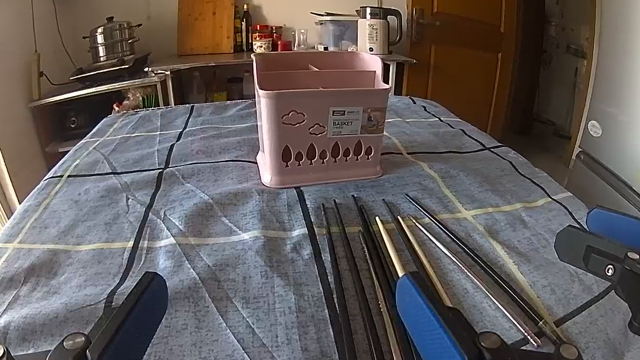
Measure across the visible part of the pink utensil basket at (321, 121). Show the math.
True size ≈ 14.4 cm
Edge pixels: (257, 120), (386, 115)
Size in the image = sqrt((386 - 257)^2 + (120 - 115)^2) = 129 px
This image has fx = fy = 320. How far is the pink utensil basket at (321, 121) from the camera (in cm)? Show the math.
Depth = focal length * true size / size in the image = 320 * 14.4 / 129 = 35.7 cm
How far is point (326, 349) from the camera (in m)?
0.18
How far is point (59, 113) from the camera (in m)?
1.29
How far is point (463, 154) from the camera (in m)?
0.43
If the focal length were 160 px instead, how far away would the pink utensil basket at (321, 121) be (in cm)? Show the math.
Depth = focal length * true size / size in the image = 160 * 14.4 / 129 = 17.9 cm
